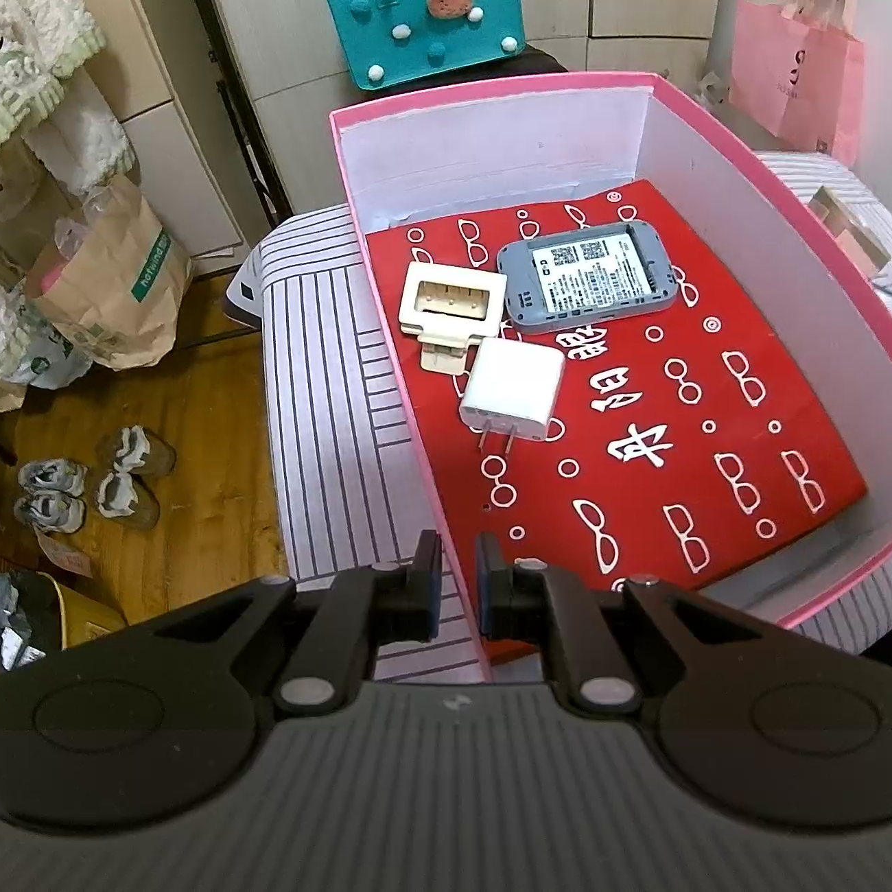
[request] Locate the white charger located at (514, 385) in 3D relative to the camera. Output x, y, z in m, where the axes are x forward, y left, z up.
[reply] (0.238, -0.028, 0.017)
